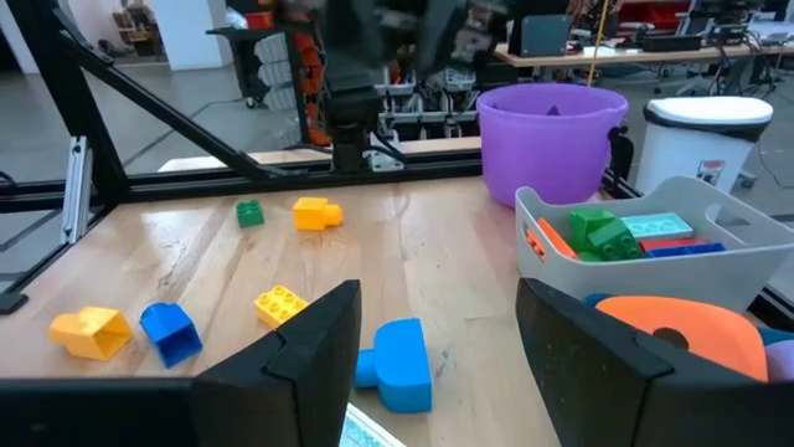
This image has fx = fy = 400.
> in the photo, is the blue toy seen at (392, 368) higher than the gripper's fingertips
No
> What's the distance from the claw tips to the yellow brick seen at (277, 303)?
28.5 centimeters
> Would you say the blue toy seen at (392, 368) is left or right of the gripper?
Left
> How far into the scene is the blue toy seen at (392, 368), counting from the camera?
28.5 centimeters
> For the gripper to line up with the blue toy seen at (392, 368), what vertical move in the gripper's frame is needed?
Down: 14.0 centimeters
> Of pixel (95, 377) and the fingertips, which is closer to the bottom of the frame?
Pixel (95, 377)
